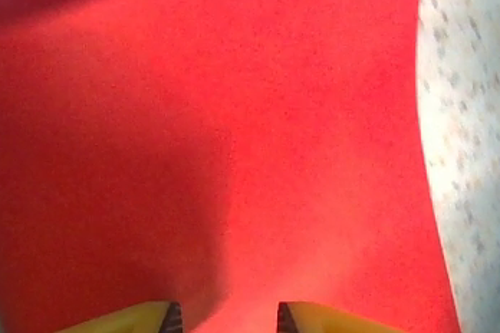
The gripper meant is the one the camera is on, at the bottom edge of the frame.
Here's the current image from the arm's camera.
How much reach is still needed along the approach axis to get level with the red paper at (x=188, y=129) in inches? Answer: About 0.4 inches.
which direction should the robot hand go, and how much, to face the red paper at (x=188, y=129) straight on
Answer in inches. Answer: 0.2 inches to the left and 1.3 inches up, roughly.
